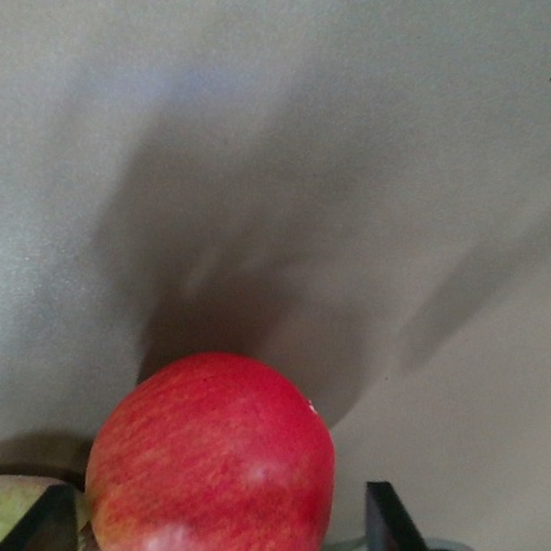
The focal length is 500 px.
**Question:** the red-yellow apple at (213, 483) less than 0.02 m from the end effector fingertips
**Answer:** no

